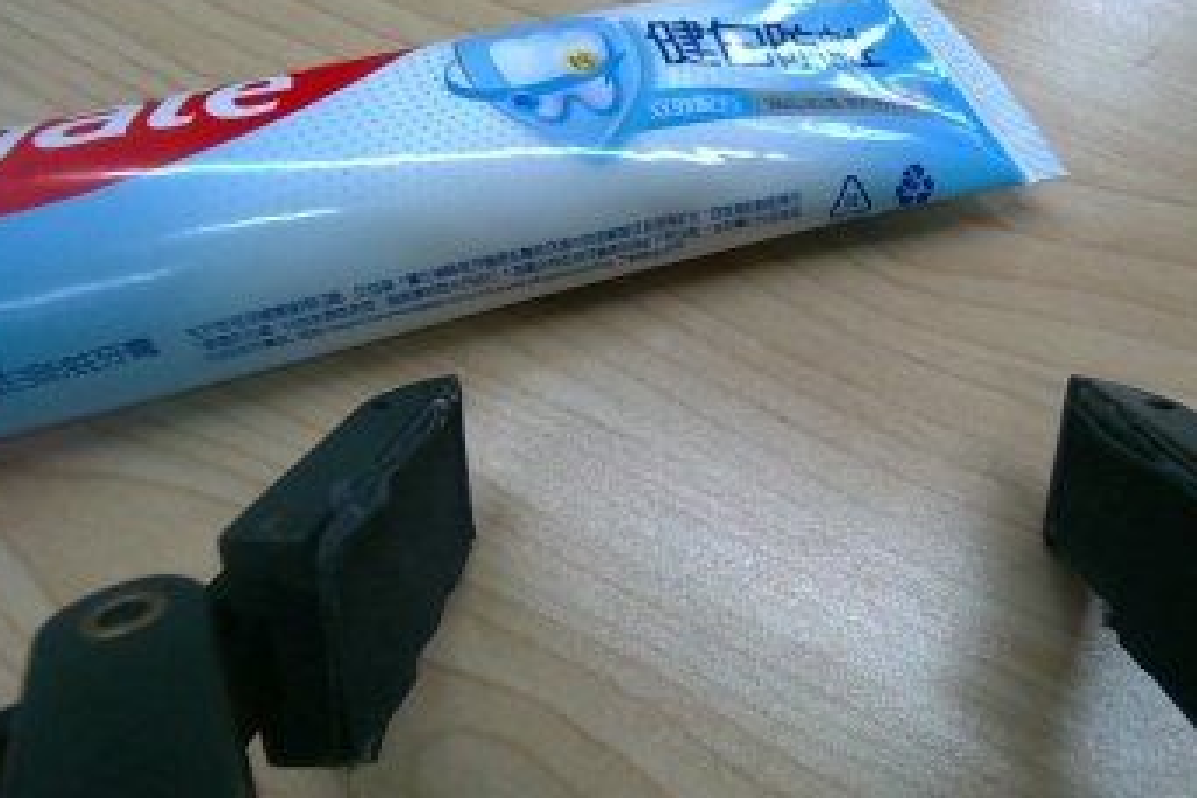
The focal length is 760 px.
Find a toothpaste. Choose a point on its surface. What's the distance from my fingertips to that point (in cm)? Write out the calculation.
Where the fingertips would meet: pixel (751, 421), depth ≈ 11.2 cm
Toothpaste: pixel (225, 229), depth ≈ 9.3 cm
Ahead = object depth - fingertip depth = 9.3 - 11.2 = -1.9 cm
Right of the fingertips ≈ -6.6 cm
Down from the fingertips ≈ -2.5 cm
Total distance = √(ahead² + right² + down²) = √((-1.9)² + (-6.6)² + (-2.5)²) = 7.3 cm
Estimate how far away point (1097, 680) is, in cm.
9.5
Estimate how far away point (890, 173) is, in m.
0.116
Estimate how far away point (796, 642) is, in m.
0.098
